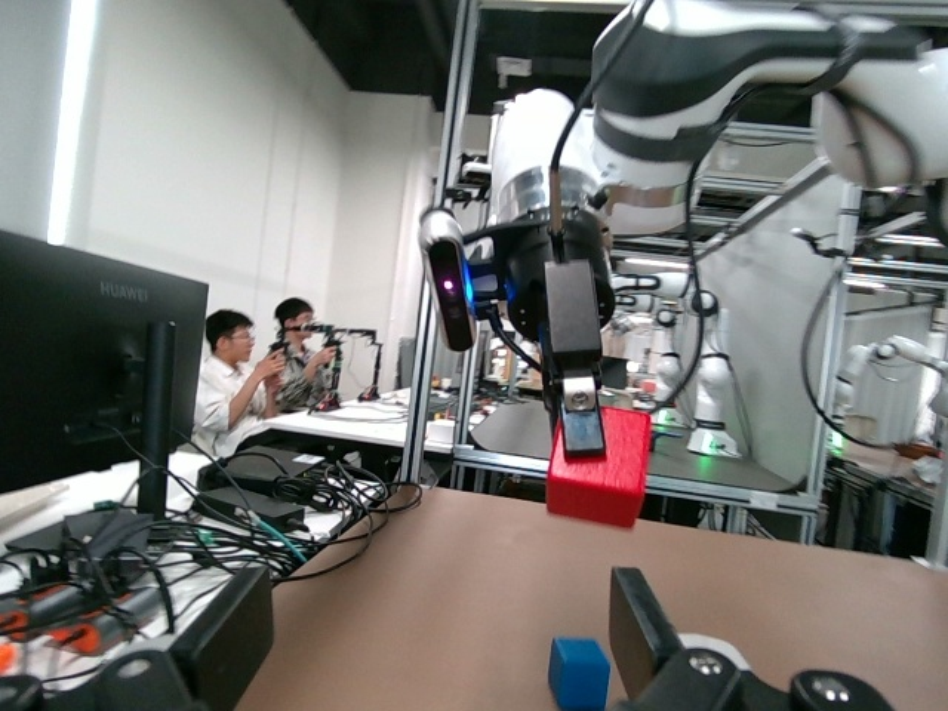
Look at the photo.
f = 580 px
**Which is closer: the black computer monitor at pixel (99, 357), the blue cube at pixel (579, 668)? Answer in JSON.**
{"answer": "blue cube"}

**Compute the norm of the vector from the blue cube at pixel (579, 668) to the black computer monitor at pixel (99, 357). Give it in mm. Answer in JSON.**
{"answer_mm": 764}

